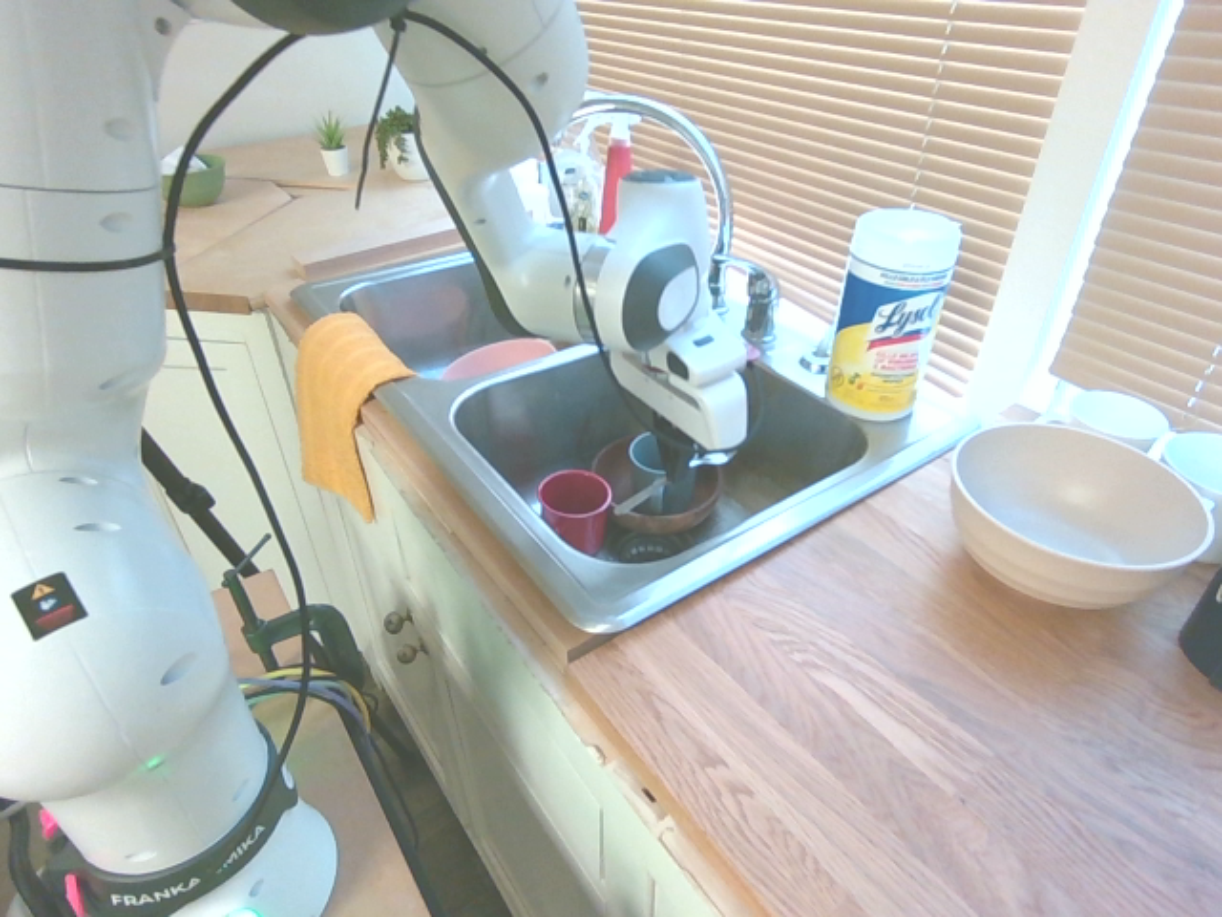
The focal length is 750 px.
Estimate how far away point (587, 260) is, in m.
0.613
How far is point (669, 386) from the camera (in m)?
0.768
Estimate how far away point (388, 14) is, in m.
0.295
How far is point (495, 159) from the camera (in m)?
0.463
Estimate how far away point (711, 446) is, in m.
0.734
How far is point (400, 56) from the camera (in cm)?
40.9
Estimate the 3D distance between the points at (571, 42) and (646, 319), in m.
0.226
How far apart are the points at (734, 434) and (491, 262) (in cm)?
28.0
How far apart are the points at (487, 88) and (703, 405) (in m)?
0.366
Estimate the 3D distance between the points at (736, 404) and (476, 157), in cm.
34.8
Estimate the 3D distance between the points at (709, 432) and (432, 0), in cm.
44.5
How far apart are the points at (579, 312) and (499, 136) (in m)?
0.194
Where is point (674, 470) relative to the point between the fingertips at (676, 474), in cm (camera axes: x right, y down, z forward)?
-0.4, -0.5, -2.1
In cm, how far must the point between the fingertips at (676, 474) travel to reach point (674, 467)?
2.8
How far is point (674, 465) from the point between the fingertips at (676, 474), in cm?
3.1
